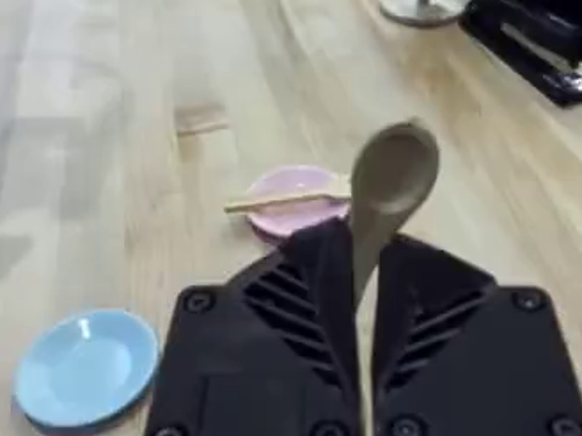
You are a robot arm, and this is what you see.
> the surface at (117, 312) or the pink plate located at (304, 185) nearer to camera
the surface at (117, 312)
